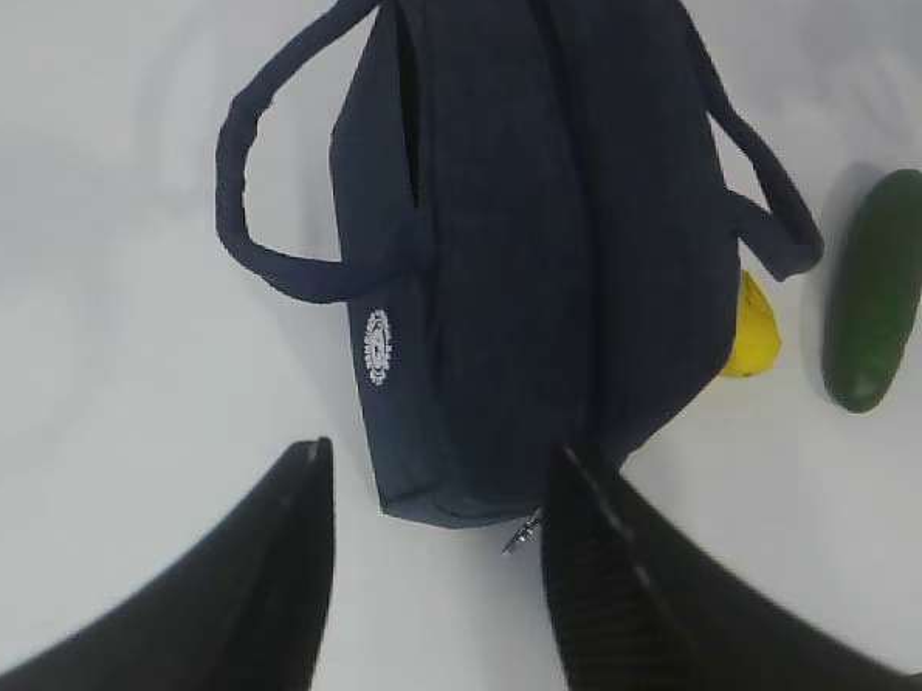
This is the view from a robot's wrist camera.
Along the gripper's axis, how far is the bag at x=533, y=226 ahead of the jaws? 0.127 meters.
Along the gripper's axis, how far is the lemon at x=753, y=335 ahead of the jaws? 0.274 meters.
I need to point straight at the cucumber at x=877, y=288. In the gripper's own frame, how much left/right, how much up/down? 0.256 meters right; 0.081 meters down.
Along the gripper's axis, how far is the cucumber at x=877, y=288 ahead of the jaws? 0.319 meters.
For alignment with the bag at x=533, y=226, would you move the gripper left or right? Right.
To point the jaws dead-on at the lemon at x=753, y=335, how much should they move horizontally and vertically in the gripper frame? 0.169 meters right; 0.091 meters down.
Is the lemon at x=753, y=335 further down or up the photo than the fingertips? Up.
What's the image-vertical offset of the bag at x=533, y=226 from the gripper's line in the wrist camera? 0.011 meters up.
